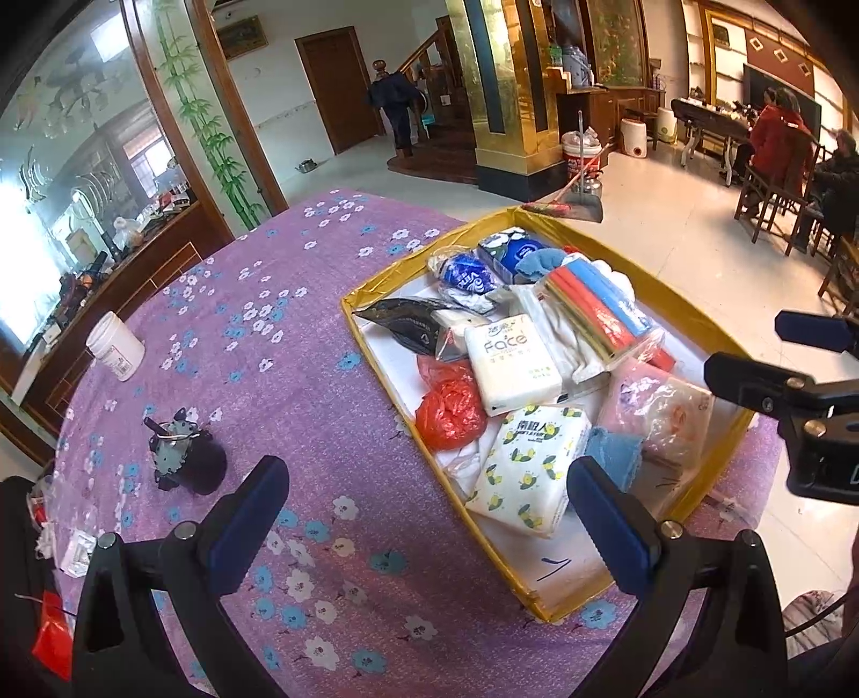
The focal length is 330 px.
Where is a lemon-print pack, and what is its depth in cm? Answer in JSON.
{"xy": [520, 488], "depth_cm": 16.1}
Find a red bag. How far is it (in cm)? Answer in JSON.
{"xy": [449, 417], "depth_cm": 21.4}
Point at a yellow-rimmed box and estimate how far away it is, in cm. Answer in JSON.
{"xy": [678, 316], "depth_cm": 22.0}
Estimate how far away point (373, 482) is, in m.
0.232
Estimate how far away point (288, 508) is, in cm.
22.9
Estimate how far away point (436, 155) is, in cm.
262.6
